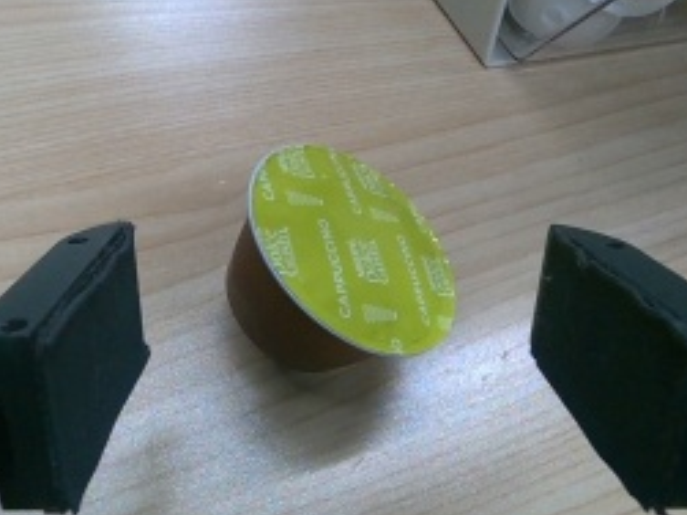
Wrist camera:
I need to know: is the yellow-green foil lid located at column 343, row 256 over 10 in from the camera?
no
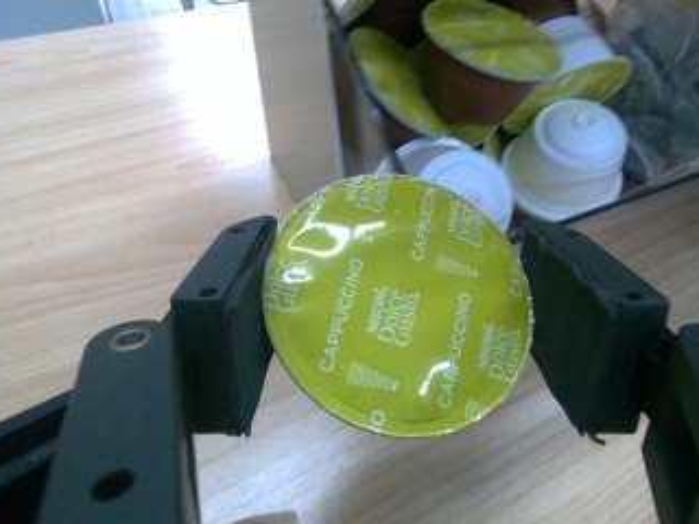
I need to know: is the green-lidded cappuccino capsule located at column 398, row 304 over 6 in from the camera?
no
